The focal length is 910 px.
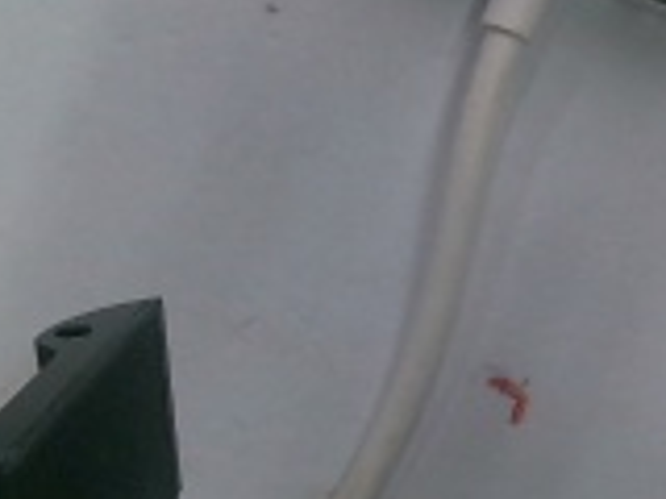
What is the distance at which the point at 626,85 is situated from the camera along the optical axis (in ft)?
0.591

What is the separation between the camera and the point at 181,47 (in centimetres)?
19.6

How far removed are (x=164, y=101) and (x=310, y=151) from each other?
0.106 feet

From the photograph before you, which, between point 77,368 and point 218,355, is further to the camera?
point 218,355

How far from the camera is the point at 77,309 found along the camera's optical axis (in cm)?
20.2

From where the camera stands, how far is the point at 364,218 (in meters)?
0.190

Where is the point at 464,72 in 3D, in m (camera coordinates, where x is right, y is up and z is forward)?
(0.027, 0.035, 0.186)

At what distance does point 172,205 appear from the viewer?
0.197m

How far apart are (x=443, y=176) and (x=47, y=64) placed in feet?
0.284

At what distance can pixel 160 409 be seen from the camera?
4.35 inches

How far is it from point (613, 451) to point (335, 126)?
89 millimetres

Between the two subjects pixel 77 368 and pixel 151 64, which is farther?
pixel 151 64

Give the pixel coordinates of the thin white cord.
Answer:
(451, 264)

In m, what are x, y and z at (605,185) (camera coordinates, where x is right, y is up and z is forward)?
(0.055, 0.013, 0.181)

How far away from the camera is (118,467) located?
3.70 inches

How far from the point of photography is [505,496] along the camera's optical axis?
186mm

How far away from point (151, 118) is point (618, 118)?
0.096m

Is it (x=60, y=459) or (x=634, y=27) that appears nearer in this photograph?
(x=60, y=459)
